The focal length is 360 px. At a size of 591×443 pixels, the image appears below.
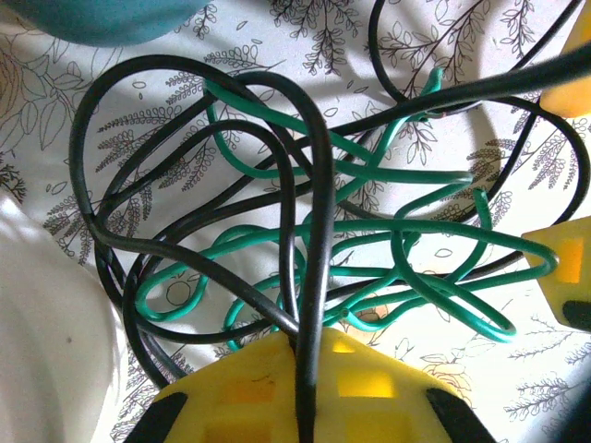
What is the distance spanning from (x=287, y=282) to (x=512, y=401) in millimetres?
105

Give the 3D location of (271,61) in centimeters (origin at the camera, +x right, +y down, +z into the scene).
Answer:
(-1.0, -5.8, 12.8)

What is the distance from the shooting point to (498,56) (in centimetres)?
13.5

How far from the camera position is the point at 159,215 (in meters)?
0.12

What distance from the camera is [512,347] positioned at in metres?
0.13

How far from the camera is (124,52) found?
0.12m

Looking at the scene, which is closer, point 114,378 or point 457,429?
point 457,429

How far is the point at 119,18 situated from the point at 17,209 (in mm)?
71

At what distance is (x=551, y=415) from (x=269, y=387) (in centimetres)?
12.2

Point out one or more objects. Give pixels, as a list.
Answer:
- black cable (314, 185)
- green cable (406, 232)

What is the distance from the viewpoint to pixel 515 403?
5.05 inches

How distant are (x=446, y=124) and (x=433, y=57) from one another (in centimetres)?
2.6

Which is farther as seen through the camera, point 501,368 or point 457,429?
point 501,368

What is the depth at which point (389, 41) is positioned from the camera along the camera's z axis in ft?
0.43

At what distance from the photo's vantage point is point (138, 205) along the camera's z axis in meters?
0.12

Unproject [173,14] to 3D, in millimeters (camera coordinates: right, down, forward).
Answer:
(-42, -69, 119)

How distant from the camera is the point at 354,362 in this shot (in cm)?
7.5
